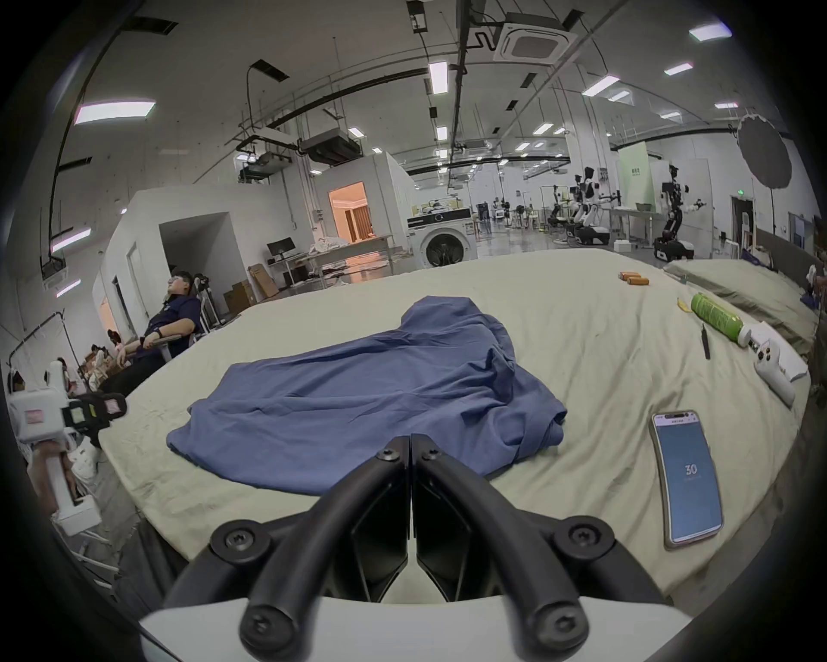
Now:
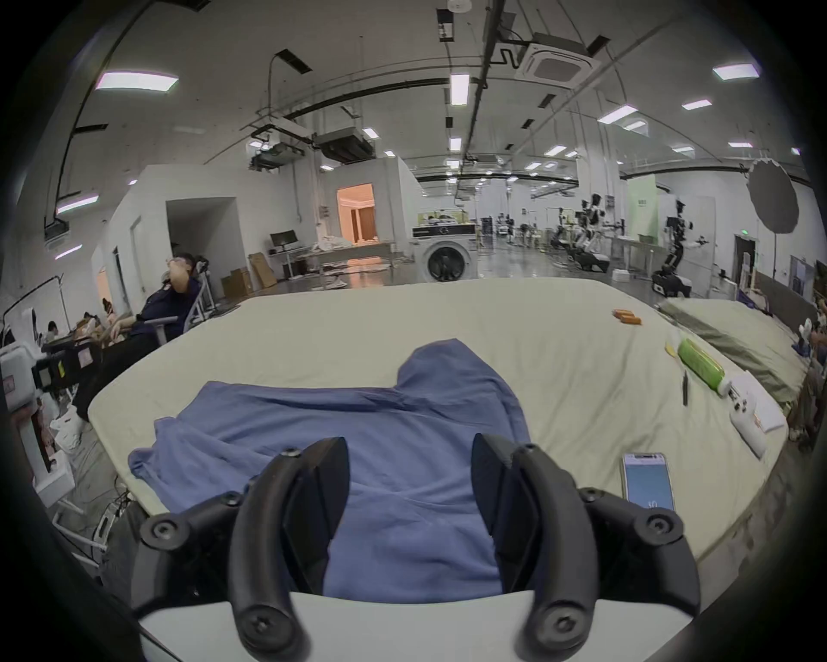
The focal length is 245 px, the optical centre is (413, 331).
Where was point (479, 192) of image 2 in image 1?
[472, 178]
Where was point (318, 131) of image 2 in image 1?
[303, 136]
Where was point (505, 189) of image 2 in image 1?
[497, 173]
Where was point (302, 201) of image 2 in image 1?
[295, 208]
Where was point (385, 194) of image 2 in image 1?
[377, 191]
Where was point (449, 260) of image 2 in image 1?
[448, 248]
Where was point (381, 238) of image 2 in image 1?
[378, 234]
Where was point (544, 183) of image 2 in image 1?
[536, 163]
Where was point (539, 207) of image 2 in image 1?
[533, 187]
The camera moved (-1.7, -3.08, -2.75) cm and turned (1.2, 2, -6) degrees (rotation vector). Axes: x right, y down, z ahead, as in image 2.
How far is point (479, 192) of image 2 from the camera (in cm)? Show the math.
Match in image 1: (472, 178)
Lens distortion: too large to triangulate
Estimated depth ≈ 731.1 cm
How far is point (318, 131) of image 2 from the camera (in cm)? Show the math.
Match in image 1: (303, 136)
Lens distortion: too large to triangulate
Estimated depth ≈ 515.6 cm
